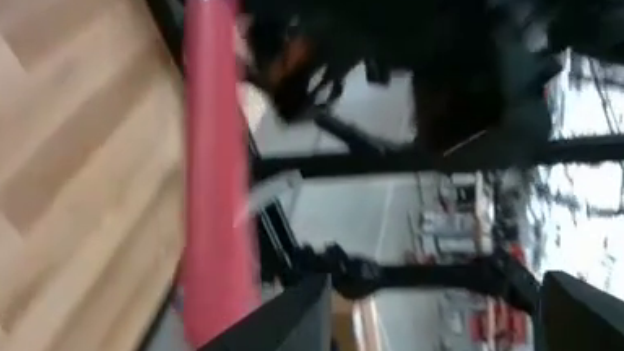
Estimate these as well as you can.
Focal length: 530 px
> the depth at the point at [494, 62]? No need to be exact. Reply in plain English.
Looks like 20 cm.
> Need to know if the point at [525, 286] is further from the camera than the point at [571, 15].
Yes
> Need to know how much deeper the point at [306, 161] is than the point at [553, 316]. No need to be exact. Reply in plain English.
About 68 cm further away.
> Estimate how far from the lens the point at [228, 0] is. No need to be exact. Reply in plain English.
15 cm or so.
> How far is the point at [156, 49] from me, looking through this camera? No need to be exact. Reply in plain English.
67 cm or so.
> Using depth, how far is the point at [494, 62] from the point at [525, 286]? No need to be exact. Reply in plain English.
It comes to 69 cm.
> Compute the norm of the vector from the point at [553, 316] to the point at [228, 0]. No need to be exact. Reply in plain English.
Around 12 cm.
